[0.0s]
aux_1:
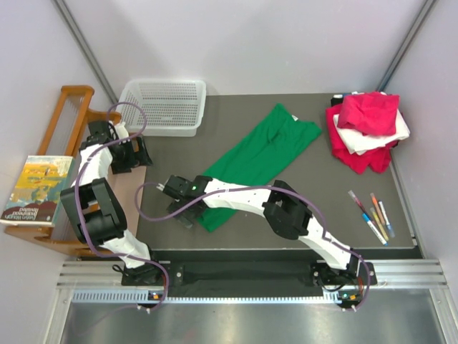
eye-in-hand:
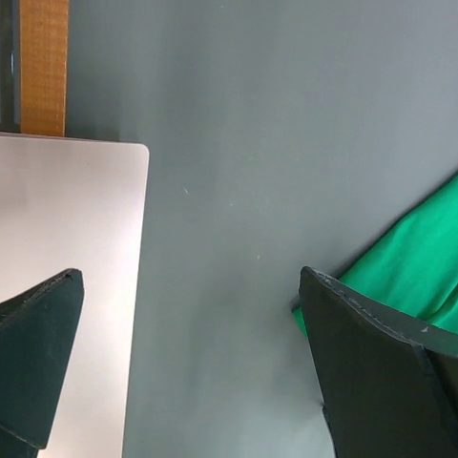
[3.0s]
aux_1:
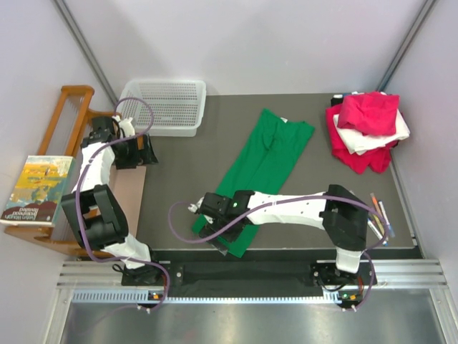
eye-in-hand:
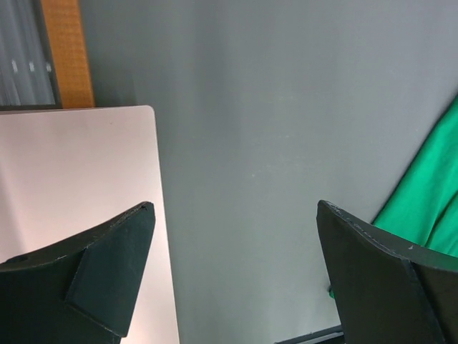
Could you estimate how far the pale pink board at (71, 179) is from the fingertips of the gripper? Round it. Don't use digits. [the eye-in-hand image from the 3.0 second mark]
five inches

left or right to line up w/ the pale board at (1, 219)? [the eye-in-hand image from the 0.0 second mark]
left

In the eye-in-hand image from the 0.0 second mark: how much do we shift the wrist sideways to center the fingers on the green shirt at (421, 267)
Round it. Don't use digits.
right by seven inches

